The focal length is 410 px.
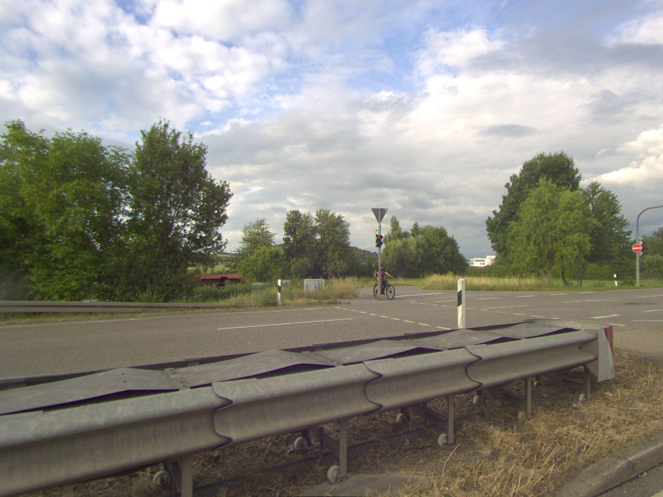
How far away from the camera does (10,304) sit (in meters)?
11.5

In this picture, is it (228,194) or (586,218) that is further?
(586,218)

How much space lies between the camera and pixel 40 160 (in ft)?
44.5

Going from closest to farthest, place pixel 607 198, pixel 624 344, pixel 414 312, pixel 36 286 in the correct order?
pixel 624 344
pixel 414 312
pixel 36 286
pixel 607 198

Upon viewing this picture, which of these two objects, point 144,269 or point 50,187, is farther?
point 144,269

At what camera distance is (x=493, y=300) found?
55.3 feet

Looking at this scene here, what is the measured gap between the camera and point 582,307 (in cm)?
1361

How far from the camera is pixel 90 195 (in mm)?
14037

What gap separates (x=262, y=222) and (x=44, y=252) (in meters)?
60.9

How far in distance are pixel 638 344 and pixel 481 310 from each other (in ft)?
19.1

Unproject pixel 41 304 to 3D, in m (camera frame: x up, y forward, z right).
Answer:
(-1.59, 11.87, -8.53)

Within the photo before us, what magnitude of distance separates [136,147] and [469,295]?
16066 mm

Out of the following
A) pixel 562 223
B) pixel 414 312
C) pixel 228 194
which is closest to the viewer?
pixel 414 312

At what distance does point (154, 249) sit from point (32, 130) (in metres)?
5.68

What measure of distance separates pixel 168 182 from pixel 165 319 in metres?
6.53

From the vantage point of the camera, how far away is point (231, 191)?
17803 millimetres

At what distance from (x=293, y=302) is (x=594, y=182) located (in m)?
34.0

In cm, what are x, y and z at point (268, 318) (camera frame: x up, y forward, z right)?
(-184, 1111, -172)

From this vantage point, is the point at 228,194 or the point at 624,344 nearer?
the point at 624,344

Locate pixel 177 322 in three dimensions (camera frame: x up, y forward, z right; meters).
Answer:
(-1.86, 10.57, -4.02)

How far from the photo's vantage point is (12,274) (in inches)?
563

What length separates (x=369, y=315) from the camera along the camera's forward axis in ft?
38.4

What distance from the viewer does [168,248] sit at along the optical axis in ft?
58.9
